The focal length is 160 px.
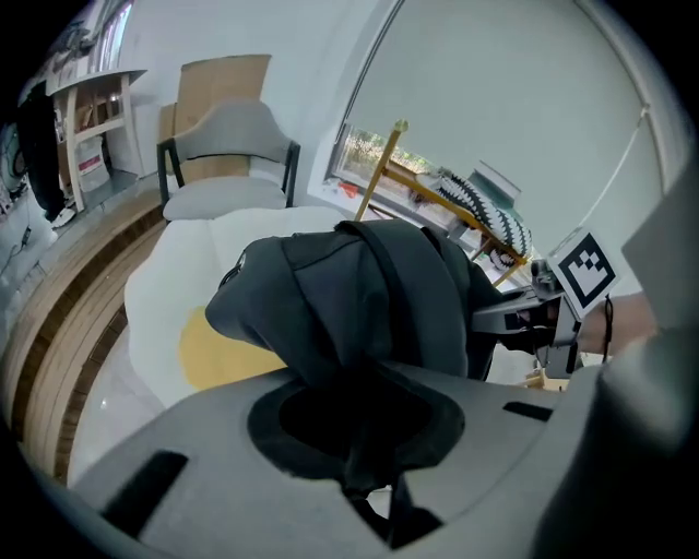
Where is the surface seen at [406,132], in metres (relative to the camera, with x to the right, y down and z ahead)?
(0.268, -0.720, 0.627)

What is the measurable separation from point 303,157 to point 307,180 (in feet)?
0.356

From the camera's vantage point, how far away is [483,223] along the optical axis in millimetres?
438

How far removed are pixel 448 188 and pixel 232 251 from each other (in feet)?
2.402

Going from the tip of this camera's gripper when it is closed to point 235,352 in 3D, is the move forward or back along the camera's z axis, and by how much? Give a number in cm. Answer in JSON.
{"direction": "forward", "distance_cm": 32.6}

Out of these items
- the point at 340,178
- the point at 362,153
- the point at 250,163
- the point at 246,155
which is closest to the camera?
the point at 246,155

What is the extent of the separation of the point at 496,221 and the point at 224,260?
892 mm

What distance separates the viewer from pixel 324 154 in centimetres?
70.6

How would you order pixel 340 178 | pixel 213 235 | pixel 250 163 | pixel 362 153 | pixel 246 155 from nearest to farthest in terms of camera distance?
pixel 213 235 → pixel 246 155 → pixel 250 163 → pixel 362 153 → pixel 340 178

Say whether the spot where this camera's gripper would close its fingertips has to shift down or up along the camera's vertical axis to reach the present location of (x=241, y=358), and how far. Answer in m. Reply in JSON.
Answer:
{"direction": "down", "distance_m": 0.198}

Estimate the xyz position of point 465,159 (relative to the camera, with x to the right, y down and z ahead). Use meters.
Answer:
(0.583, -0.613, 0.634)

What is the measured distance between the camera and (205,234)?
0.396m

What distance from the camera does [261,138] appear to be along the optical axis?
0.540 m

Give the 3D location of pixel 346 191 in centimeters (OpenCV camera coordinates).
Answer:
(-3.0, -50.7, 88.4)

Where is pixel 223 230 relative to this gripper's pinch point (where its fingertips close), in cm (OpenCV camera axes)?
(-40.0, -20.1, 30.8)

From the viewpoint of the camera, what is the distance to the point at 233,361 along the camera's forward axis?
0.422 m

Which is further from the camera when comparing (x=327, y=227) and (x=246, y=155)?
(x=246, y=155)

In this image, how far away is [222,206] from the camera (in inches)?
17.80

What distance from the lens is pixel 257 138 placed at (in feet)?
1.754

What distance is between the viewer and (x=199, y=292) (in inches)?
15.44

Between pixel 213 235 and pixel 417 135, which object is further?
pixel 417 135

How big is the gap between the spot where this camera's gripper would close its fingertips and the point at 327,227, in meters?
0.437

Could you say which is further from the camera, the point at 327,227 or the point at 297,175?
the point at 297,175

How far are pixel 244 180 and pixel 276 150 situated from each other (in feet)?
0.650

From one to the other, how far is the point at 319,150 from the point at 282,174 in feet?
0.807

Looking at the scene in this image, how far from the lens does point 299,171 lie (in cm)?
67.8

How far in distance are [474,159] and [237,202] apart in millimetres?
1099
